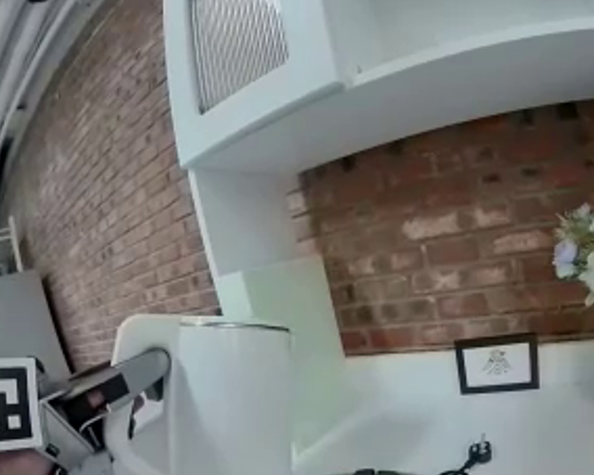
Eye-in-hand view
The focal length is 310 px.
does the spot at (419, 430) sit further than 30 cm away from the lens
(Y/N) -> Y
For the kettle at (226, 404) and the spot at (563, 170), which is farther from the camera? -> The spot at (563, 170) is the more distant one.
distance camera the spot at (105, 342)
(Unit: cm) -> Close to 164.8 cm.
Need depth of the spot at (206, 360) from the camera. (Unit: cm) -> Maybe 30.3 cm.
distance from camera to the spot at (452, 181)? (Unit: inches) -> That's 23.7 in.
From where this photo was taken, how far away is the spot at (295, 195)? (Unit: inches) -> 32.3 in, roughly.
